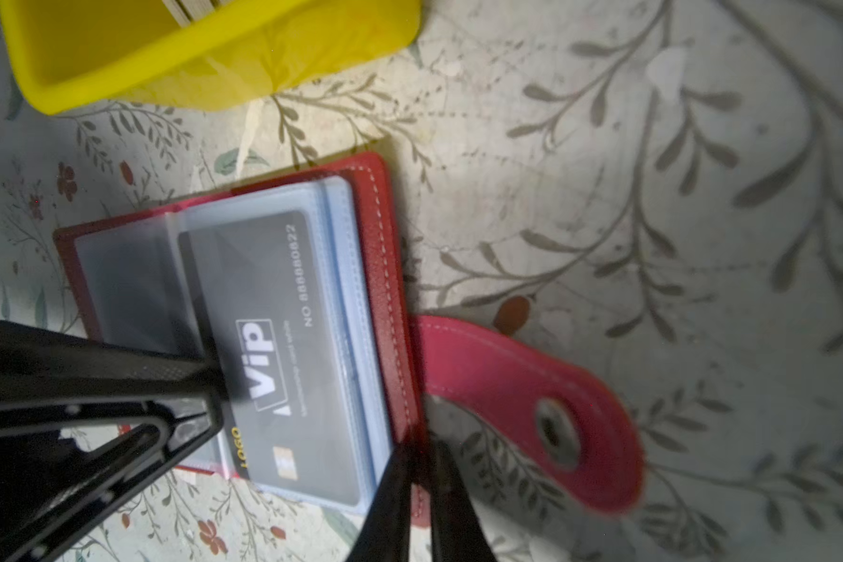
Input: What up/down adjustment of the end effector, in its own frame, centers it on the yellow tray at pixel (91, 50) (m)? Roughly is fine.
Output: 0.10 meters up
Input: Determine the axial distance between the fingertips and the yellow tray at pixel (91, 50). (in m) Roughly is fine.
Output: about 0.03 meters
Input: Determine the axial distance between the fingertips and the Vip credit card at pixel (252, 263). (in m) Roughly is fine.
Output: about 0.02 meters
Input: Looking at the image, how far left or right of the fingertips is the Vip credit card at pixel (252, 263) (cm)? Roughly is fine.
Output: 5 centimeters left
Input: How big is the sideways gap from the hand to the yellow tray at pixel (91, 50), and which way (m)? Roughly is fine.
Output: 0.08 meters left
